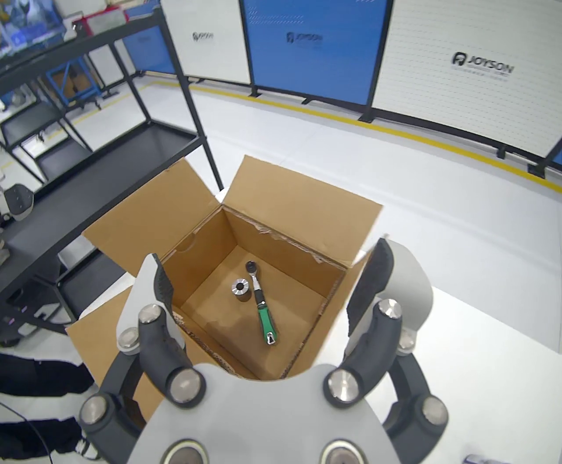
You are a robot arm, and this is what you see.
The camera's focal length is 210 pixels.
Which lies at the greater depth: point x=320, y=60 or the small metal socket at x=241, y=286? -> Point x=320, y=60.
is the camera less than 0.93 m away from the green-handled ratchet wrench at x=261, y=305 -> Yes.
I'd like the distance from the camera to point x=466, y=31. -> 1.28 m.
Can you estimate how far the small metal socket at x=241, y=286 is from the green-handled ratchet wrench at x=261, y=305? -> 0.06 m.
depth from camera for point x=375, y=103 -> 2.05 m.
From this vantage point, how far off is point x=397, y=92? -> 1.86 m.
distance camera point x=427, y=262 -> 1.14 m.
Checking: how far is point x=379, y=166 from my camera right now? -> 1.65 m.
